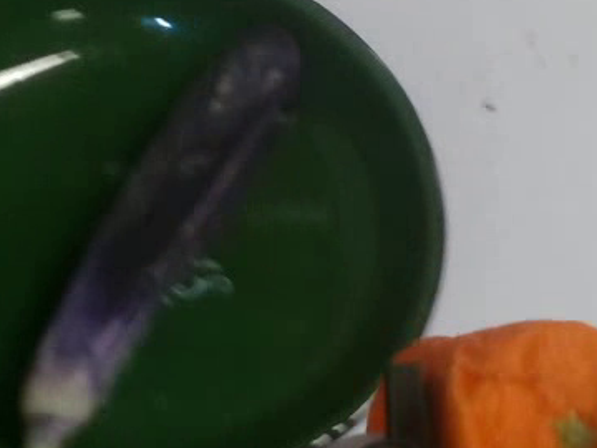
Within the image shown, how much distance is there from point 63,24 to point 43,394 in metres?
0.160

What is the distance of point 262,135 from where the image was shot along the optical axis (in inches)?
15.42

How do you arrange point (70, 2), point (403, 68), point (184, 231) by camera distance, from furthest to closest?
point (403, 68) > point (70, 2) > point (184, 231)

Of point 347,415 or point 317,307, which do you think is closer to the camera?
point 347,415

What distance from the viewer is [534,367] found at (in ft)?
0.559

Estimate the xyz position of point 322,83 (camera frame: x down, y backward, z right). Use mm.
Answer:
(-60, -428, 10)

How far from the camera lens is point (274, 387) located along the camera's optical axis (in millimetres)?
381

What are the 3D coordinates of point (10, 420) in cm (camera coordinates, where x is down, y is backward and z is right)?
(6.7, -34.9, -9.8)

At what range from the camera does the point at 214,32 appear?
1.404ft

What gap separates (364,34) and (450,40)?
43mm

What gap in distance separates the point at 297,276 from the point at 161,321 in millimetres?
58

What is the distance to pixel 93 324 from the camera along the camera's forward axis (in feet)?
1.115

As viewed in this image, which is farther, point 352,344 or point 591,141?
point 591,141

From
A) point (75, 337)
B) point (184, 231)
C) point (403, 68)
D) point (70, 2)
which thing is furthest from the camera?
point (403, 68)

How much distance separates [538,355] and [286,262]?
23.8 centimetres

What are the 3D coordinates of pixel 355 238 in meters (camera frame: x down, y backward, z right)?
(0.006, -0.414, 0.024)

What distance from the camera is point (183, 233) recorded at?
1.204 ft

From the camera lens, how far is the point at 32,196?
1.283 feet

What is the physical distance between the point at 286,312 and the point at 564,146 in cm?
16.7

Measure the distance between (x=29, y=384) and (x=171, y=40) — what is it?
16.5 cm

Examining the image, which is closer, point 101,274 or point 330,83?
point 101,274

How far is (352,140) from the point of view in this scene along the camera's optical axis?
427 mm

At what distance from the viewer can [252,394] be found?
379mm
